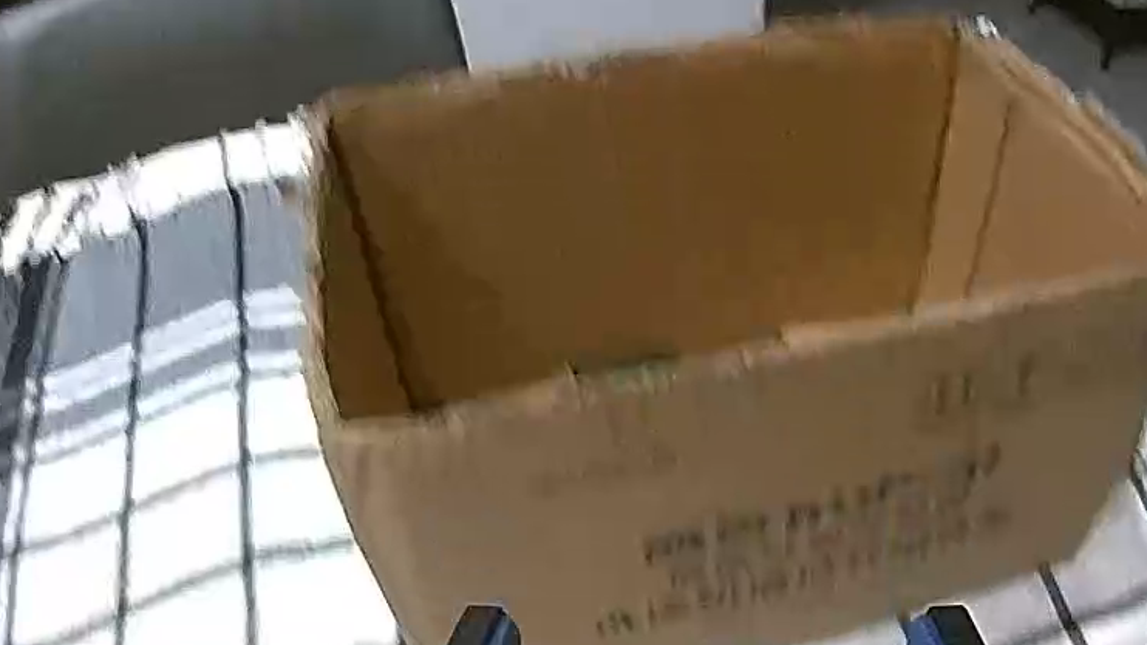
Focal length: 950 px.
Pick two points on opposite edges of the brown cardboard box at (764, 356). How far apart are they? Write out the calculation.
Actual size ≈ 19.8 cm
Opposite edges: (713, 45), (811, 636)
Size in the image = √((811 - 713)² + (636 - 45)²) = 599 px
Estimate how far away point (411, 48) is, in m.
0.599
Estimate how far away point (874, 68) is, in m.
0.326
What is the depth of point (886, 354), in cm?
21.1
